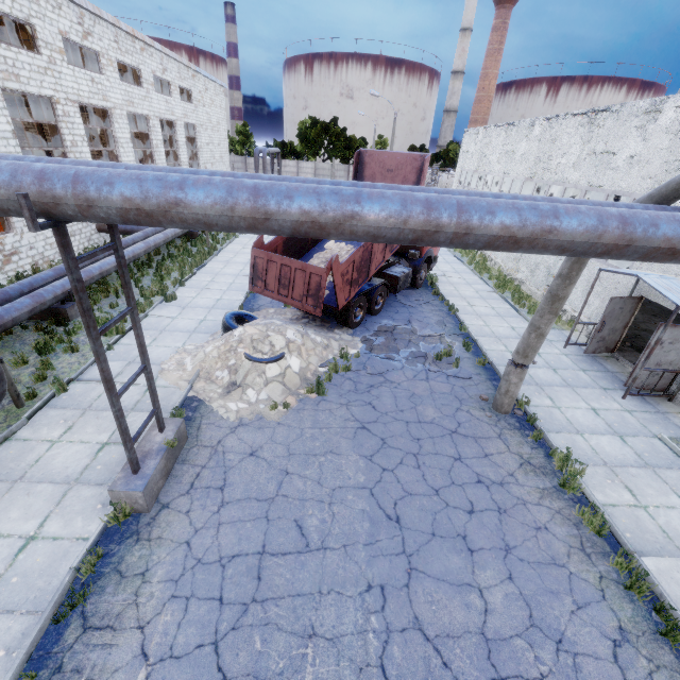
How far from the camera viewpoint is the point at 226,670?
13.9ft

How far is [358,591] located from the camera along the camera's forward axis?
5105mm

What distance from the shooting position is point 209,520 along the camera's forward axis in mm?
5898

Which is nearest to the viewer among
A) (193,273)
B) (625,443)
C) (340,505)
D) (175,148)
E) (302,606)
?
(302,606)

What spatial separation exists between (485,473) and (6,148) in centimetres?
2044

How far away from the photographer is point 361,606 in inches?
195

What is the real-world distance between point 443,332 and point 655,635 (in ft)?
30.0

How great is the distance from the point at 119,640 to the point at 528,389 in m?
10.4

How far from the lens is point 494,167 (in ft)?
72.5

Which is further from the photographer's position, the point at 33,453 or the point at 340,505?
the point at 33,453

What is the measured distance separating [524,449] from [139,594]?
25.7 feet

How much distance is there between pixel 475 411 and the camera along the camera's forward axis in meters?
8.97

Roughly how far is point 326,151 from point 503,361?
5701cm

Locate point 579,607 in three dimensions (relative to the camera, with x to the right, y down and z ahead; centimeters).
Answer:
(362, 403, 513)

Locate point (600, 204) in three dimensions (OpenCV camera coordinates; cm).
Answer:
(360, -187, 469)

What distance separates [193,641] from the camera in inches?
176

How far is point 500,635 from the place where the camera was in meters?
4.75

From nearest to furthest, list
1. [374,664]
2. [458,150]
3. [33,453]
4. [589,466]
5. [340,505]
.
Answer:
[374,664] → [340,505] → [33,453] → [589,466] → [458,150]

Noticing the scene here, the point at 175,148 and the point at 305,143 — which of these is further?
the point at 305,143

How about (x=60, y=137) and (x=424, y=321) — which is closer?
(x=424, y=321)

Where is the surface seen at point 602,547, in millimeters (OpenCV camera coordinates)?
(4619, 3649, 5973)

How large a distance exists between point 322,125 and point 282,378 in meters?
58.1

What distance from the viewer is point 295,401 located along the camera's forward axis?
8727mm
